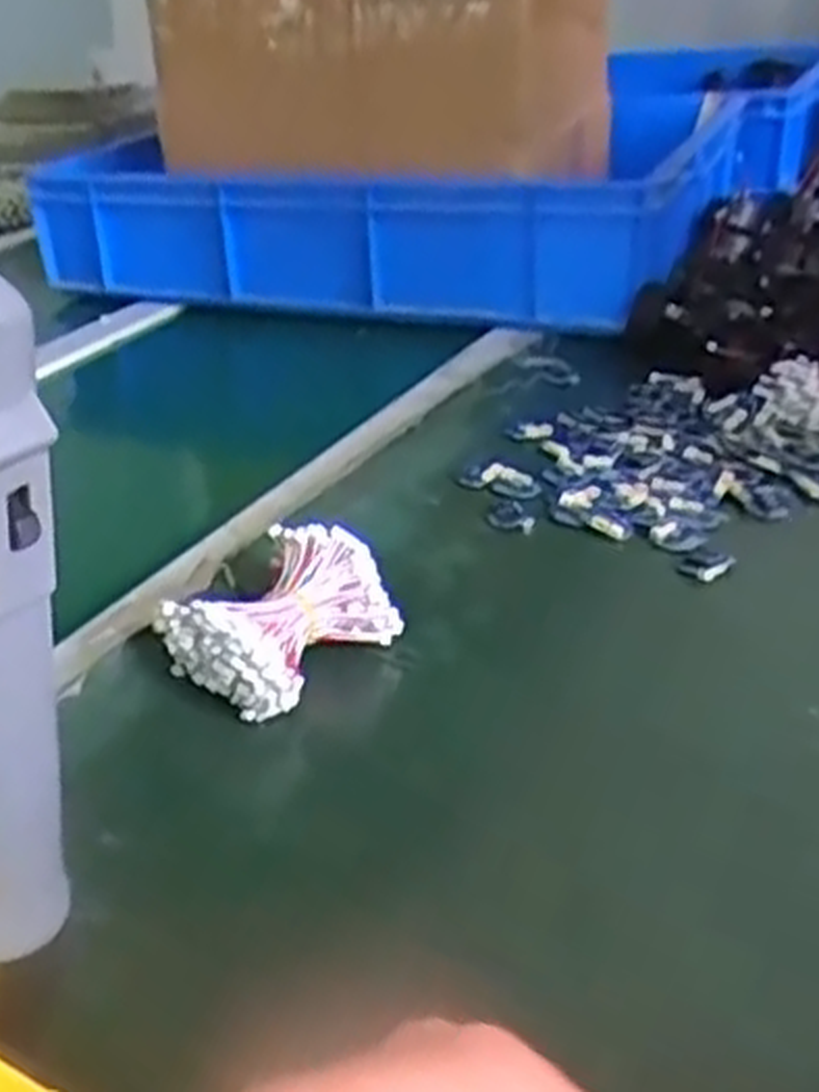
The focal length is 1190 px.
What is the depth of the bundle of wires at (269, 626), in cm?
55.0
